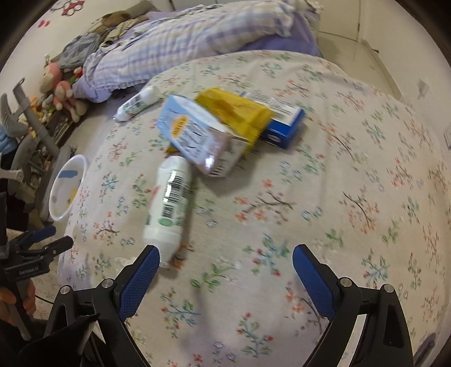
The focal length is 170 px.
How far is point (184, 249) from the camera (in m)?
0.171
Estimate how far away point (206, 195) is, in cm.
18.8
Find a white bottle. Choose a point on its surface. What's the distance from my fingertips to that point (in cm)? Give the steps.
Where the fingertips would meet: pixel (228, 247), depth ≈ 12.9 cm
White bottle: pixel (169, 203), depth ≈ 15.8 cm
Forward = object depth - fingertip depth = 15.8 - 12.9 = 2.9 cm
Right of the fingertips ≈ -5.5 cm
Down from the fingertips ≈ -3.2 cm
Total distance = sqrt(forward^2 + right^2 + down^2) = sqrt(2.9^2 + (-5.5)^2 + (-3.2)^2) = 7.0 cm
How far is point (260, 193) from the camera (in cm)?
17.8
